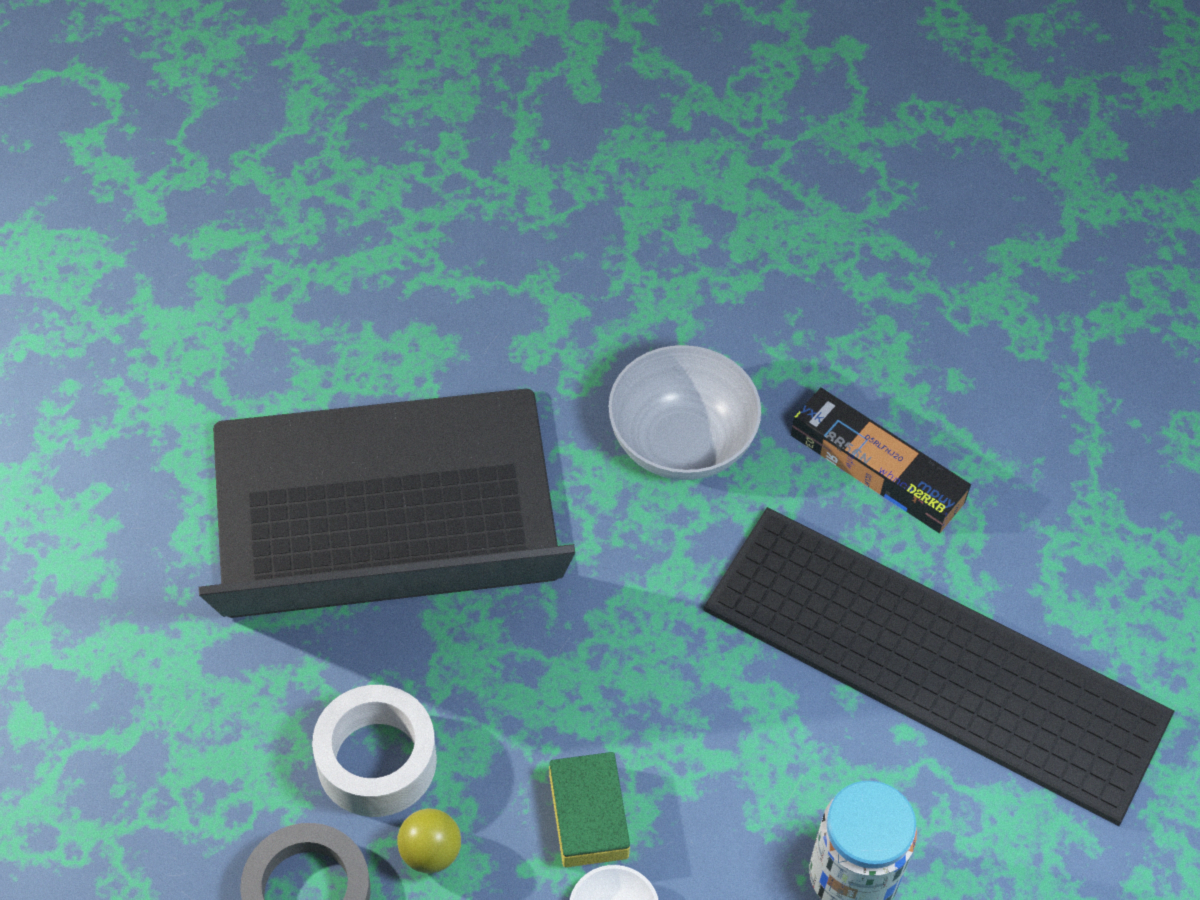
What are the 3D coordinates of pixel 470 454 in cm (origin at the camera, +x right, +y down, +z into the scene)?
(-13.0, 0.5, 210.2)

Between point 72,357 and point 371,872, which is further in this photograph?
point 72,357

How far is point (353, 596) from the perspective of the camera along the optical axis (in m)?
1.97

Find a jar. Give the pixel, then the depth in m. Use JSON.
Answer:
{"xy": [863, 843], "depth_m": 1.768}

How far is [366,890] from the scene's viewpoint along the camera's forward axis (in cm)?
184.2

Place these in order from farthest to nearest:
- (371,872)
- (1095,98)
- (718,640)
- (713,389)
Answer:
(1095,98), (713,389), (718,640), (371,872)

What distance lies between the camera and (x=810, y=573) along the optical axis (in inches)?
79.96

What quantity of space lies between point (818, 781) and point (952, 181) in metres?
0.74

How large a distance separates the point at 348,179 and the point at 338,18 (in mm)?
243

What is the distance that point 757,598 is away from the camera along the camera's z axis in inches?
79.33

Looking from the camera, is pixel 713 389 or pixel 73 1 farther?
pixel 73 1

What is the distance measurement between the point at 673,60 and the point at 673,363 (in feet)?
1.49

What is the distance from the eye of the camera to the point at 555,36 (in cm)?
242.5

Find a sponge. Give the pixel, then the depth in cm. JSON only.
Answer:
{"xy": [589, 809], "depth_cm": 187.8}

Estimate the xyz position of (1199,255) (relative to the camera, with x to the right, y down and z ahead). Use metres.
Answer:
(0.652, -0.211, 2.273)

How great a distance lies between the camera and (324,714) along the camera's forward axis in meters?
1.91

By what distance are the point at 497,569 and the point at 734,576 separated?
263mm

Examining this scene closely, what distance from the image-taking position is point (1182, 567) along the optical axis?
2.06m

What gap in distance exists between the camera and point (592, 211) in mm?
2288
